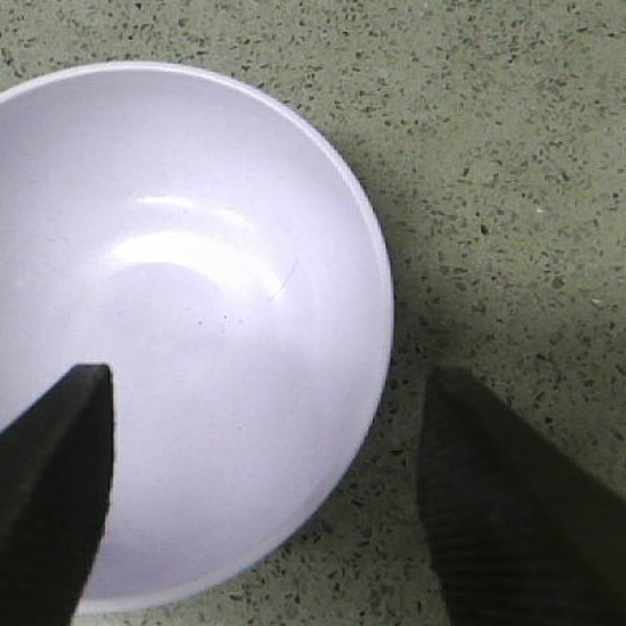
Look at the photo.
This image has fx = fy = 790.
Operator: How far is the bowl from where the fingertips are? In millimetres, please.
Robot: 129
